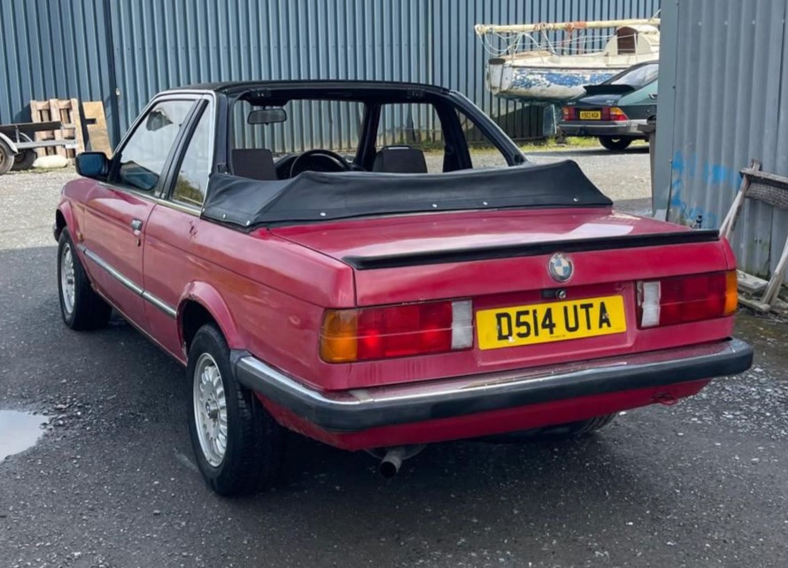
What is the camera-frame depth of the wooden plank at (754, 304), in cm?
617.2
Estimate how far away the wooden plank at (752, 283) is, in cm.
646.5
